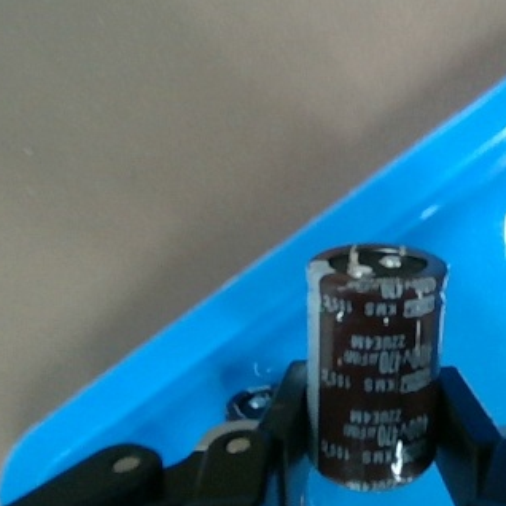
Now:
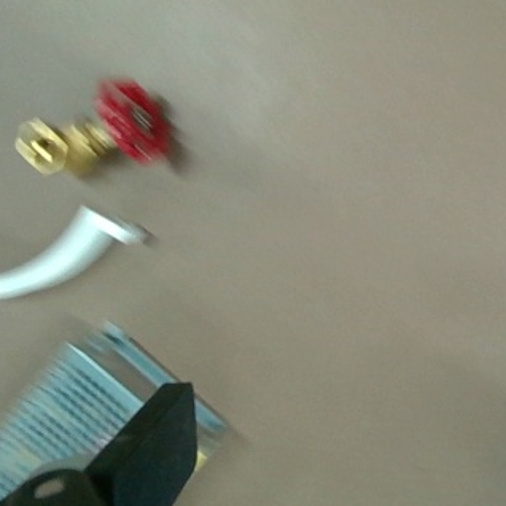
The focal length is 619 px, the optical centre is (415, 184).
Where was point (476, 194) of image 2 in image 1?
out of view
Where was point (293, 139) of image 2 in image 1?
out of view
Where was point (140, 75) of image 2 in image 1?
out of view
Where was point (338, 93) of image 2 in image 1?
out of view
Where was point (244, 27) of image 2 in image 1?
out of view
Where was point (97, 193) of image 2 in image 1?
out of view
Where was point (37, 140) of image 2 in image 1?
out of view
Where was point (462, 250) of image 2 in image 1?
out of view
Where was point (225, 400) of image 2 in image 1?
out of view
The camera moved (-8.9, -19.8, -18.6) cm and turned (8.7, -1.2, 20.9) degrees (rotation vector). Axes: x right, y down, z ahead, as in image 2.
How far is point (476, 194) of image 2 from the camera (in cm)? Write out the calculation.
In image 1: out of view, so can't triangulate
Depth ≈ 39.4 cm
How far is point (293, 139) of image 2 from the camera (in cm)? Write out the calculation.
In image 1: out of view, so can't triangulate
Depth ≈ 39.4 cm
